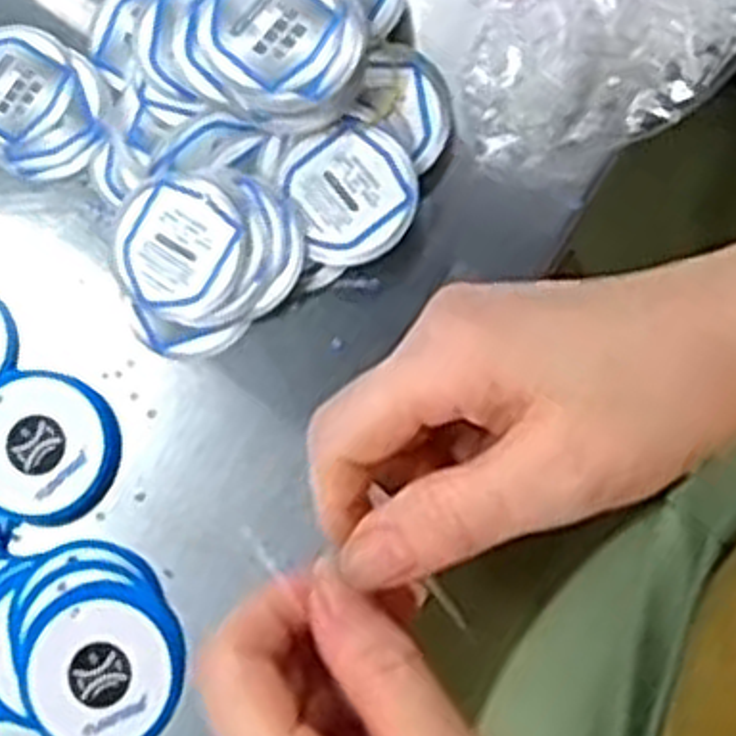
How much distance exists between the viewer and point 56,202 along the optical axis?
1.458 ft

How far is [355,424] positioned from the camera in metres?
0.325

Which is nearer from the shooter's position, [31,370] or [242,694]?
[242,694]

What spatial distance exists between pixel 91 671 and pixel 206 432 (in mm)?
83

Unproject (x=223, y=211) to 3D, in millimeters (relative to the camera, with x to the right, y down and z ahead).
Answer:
(-49, -53, 428)

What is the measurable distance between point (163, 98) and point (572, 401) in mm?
208

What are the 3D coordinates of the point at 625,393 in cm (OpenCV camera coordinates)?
(5.9, 0.5, 30.8)

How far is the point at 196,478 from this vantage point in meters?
0.429

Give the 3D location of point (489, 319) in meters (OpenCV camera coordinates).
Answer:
(0.029, -0.013, 0.318)

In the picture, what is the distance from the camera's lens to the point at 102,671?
41.0 cm

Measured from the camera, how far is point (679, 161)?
21.65 inches

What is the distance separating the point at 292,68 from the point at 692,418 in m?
0.181

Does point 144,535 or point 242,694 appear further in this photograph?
point 144,535

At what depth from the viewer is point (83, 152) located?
0.447m

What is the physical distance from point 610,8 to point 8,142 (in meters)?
0.219

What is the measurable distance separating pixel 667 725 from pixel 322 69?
0.270 meters

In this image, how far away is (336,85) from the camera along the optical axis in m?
0.413

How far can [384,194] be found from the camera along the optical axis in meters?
0.427

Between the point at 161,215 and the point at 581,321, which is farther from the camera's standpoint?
the point at 161,215

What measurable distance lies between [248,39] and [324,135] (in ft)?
0.139

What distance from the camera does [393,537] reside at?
0.323 meters
